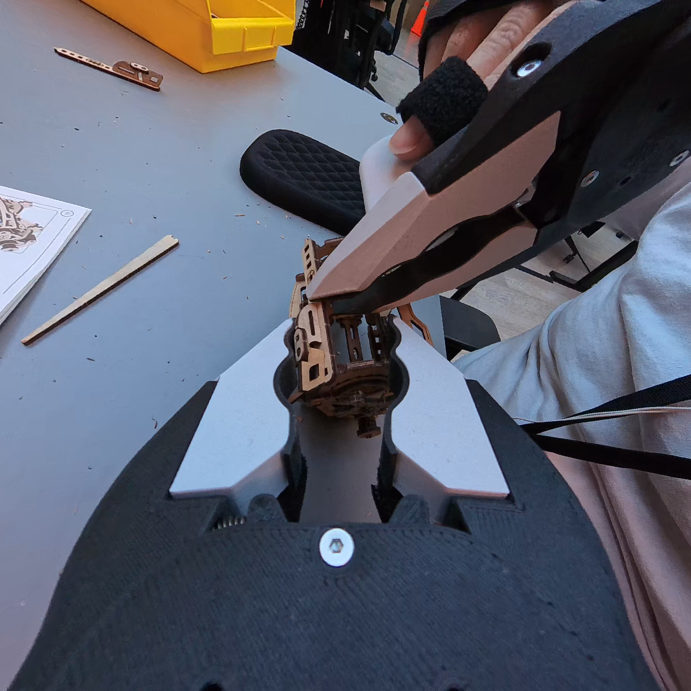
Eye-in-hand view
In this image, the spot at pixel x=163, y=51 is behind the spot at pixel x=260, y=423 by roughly 269 millimetres.
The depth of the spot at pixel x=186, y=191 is 236 millimetres.
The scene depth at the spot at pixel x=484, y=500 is 62 millimetres.
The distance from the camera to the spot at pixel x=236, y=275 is 209 millimetres.
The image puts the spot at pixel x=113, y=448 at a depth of 132 millimetres.
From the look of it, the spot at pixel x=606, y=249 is 2741 millimetres from the camera.
